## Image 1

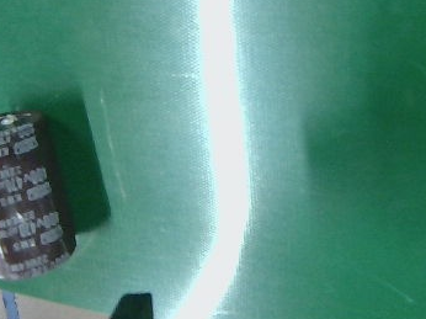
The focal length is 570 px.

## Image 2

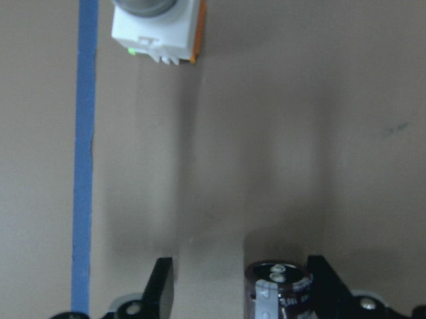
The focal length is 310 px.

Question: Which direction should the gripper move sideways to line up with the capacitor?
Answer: right

